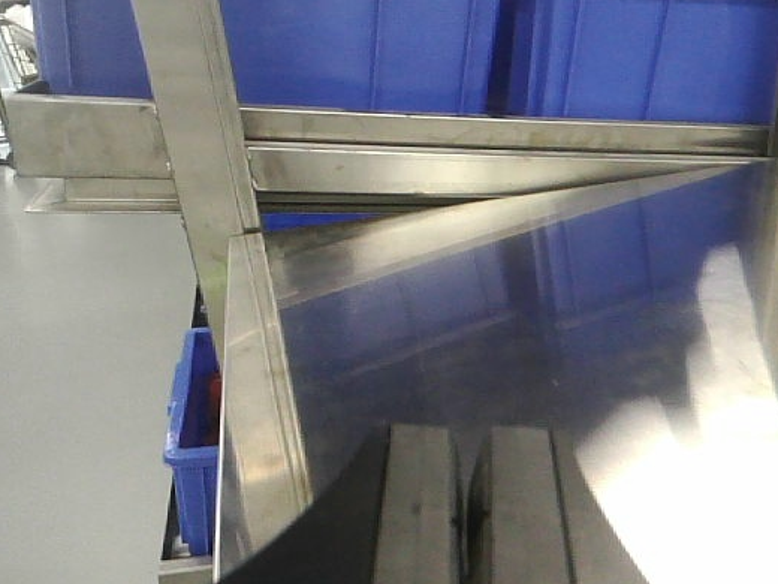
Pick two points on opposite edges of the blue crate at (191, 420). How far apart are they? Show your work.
Real span ≈ 31.8 cm
Edges: (191, 330), (191, 553)
Span in the image = 553 - 330 = 223 px
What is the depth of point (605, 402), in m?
0.39
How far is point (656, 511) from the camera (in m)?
0.31
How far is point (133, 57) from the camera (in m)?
0.69
